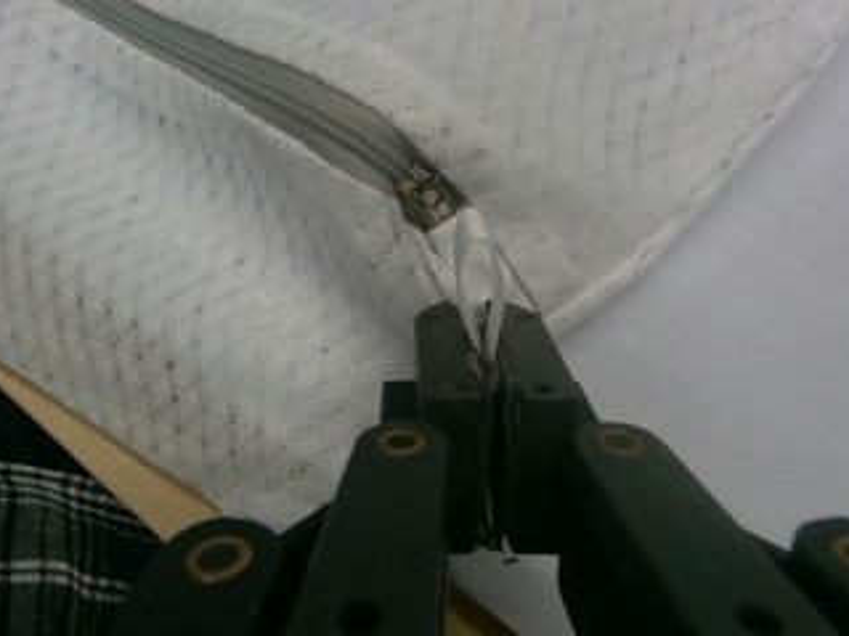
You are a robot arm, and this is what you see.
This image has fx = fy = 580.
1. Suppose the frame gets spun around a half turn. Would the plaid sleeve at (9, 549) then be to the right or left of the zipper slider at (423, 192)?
right
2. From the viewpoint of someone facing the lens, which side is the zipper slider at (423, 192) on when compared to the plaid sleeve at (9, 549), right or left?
left
